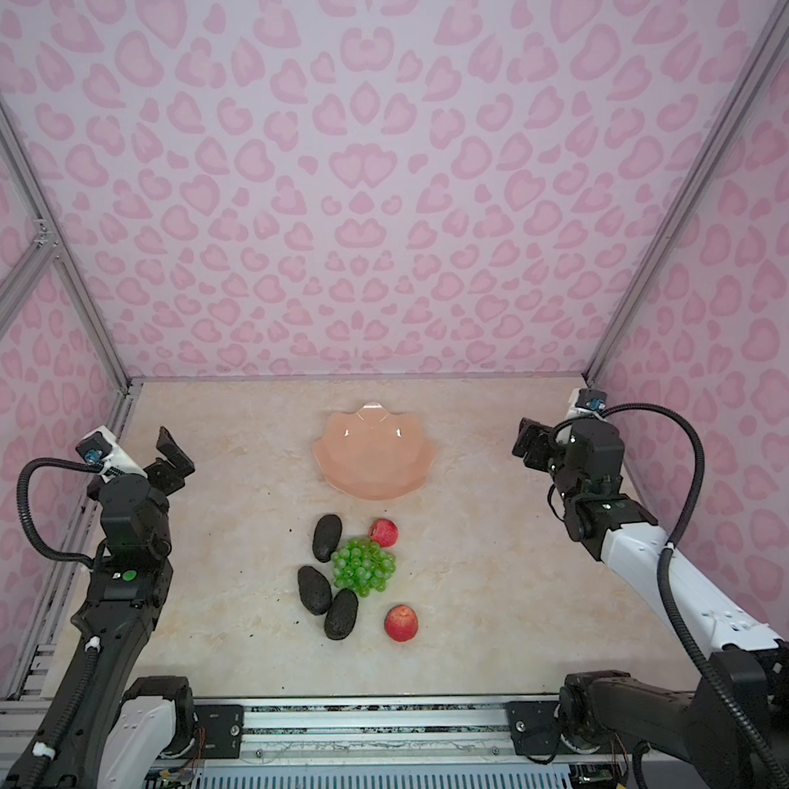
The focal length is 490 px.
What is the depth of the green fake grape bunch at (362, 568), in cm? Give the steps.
Physical size ≈ 10.4 cm
Edge pixels: (340, 547), (383, 590)
Size in pixels = √((383 − 340)² + (590 − 547)²) = 61 px
Depth = focal length × physical size / size in pixels = 490 × 10.4 / 61 = 83.5 cm
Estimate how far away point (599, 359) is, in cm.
120.6
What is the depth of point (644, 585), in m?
0.535
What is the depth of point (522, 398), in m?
1.202
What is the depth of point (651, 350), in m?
1.059
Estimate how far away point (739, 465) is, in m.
0.844
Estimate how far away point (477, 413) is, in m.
1.171
